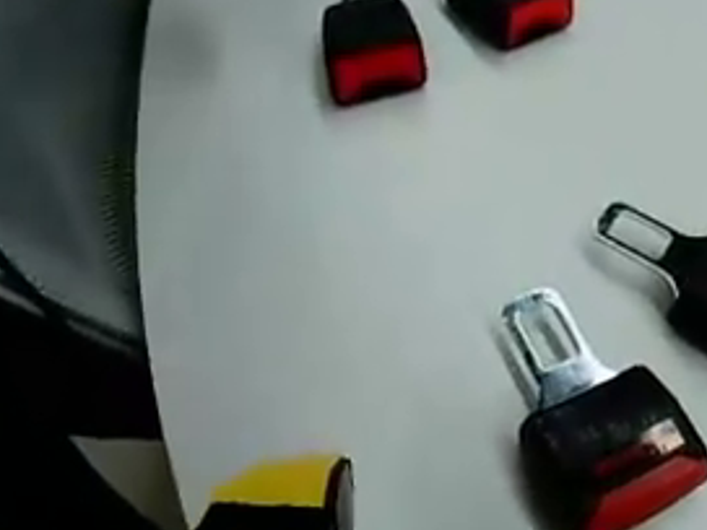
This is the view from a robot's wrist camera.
closer one? the spot at pixel x=690, y=113 / the spot at pixel x=658, y=22
Answer in a sentence.
The spot at pixel x=690, y=113 is the nearer one.
closer one? the spot at pixel x=487, y=307 / the spot at pixel x=315, y=63
Answer in a sentence.
The spot at pixel x=487, y=307 is the nearer one.
closer one? the spot at pixel x=513, y=164 / the spot at pixel x=185, y=97
Answer in a sentence.
The spot at pixel x=513, y=164 is the nearer one.
If you stretched a string from the spot at pixel x=315, y=63 straight to the spot at pixel x=513, y=164, how long would it be? Tell me briefly.
Best guess: 13.9cm.
Compute the norm of the vector from the spot at pixel x=690, y=113 to the spot at pixel x=658, y=22. Tell me briefly.
9.2cm or so.
the depth at the spot at pixel x=214, y=53? Answer in a sentence.
The depth is 33.7cm.
